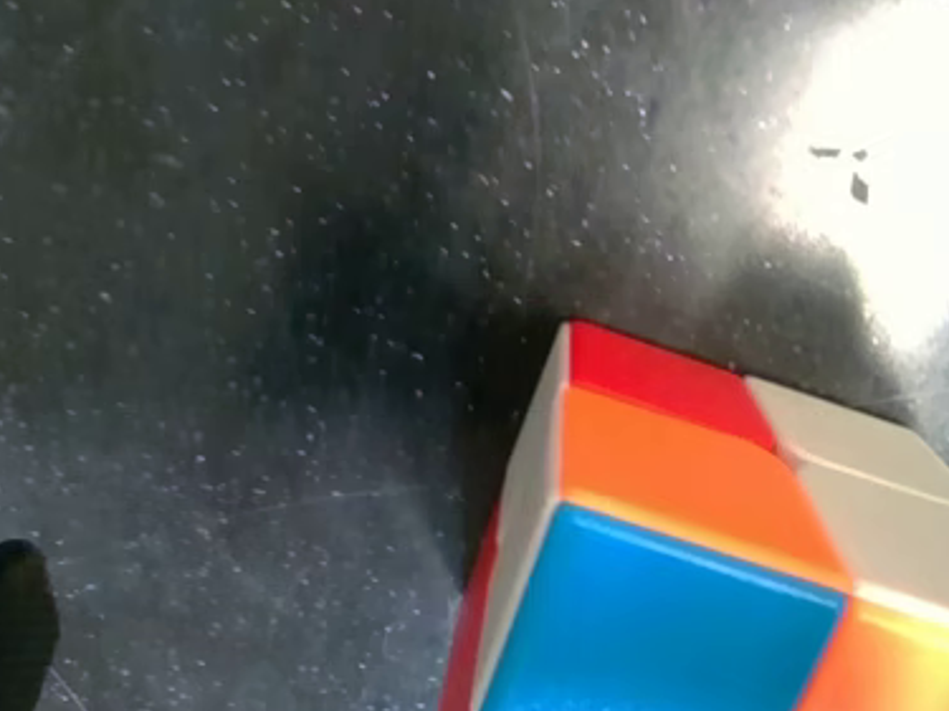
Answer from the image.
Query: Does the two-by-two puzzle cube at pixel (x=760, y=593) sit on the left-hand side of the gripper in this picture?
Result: No
